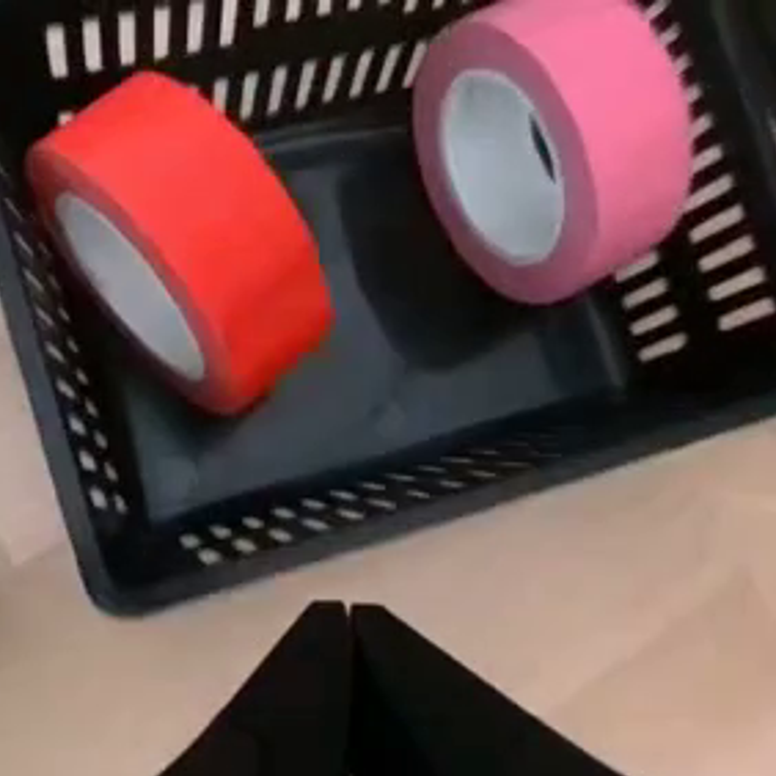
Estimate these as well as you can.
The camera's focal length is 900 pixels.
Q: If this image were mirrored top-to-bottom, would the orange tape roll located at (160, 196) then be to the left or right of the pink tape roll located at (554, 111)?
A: left
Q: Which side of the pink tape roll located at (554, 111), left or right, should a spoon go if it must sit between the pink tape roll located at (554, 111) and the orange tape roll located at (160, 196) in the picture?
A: left
